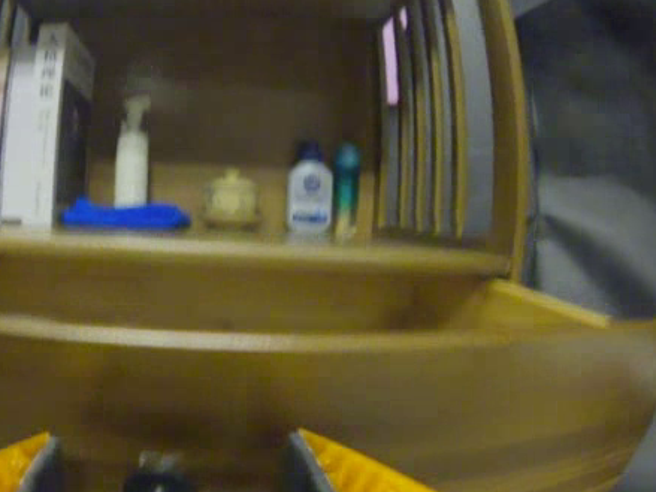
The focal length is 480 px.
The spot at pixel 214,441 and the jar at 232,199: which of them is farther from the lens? the jar at 232,199
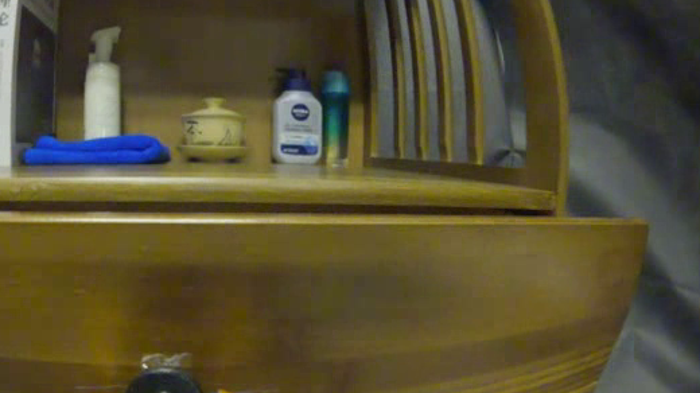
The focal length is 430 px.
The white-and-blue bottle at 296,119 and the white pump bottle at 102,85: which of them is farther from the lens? the white-and-blue bottle
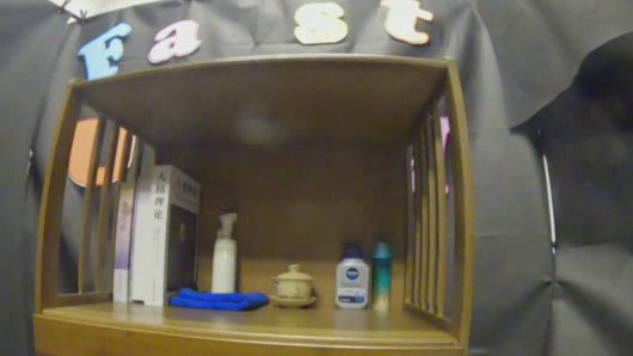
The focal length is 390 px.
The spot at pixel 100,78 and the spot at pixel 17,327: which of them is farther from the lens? the spot at pixel 17,327
